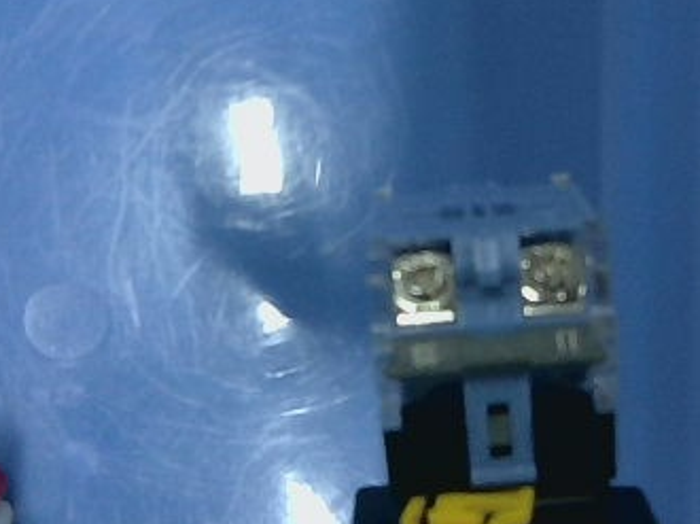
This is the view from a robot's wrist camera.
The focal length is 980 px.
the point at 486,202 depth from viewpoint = 0.144 m.
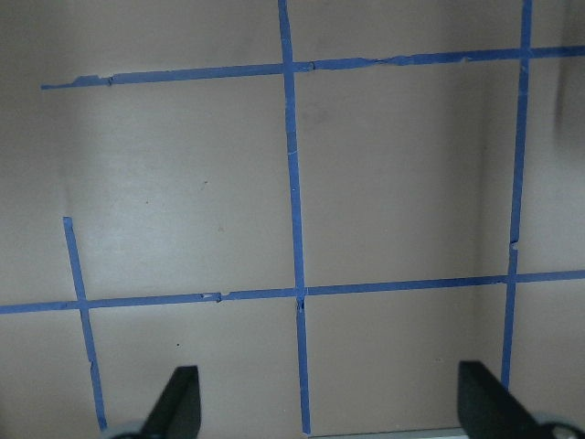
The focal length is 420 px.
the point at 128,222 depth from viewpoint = 0.458 m.
